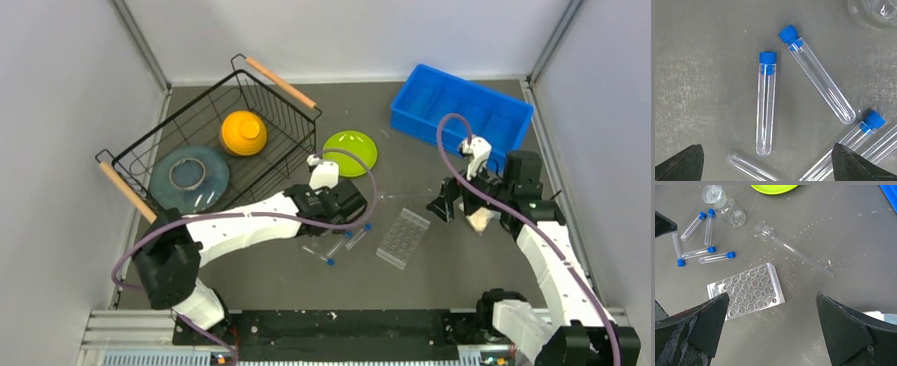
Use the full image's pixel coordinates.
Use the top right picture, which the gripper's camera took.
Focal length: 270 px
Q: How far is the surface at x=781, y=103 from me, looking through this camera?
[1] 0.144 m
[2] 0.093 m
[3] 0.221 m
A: [3] 0.221 m
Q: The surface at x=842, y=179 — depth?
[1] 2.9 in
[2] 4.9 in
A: [2] 4.9 in
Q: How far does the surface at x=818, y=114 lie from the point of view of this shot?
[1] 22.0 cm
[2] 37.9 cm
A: [1] 22.0 cm
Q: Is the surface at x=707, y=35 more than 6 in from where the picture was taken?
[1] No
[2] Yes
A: [2] Yes
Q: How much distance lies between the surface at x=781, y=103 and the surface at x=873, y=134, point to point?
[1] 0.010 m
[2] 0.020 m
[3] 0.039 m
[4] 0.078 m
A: [4] 0.078 m
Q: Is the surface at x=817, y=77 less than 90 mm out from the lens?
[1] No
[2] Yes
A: [1] No
